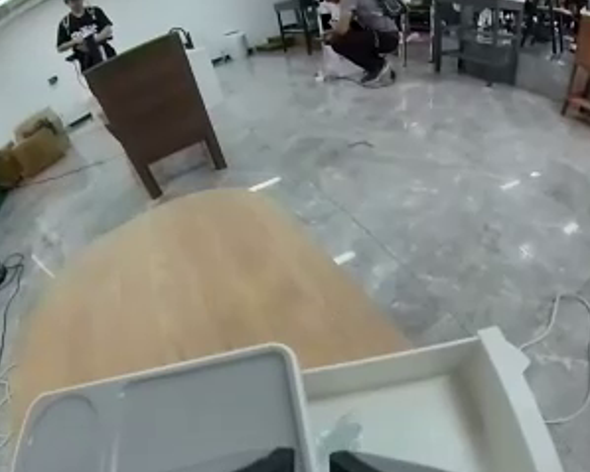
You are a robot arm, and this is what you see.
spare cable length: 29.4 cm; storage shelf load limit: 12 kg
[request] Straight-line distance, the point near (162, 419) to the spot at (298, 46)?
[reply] Just about 620.4 centimetres.
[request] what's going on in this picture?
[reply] it's a wrist camera view of a wooden table with a grey tray and an open white box on it, in a room with a shiny grey floor, a wooden chair and a couple of people in the background.
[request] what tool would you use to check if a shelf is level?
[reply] a spirit level
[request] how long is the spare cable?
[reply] the spare cable is 29.4 cm long.
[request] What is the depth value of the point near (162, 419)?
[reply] 17.1 centimetres, roughly.
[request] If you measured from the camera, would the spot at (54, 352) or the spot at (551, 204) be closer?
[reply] That's the spot at (54, 352).
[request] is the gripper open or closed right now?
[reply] it looks slightly open, with a small gap between the dark tips at the bottom edge.
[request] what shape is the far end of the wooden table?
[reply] it's rounded, like a wide curve.
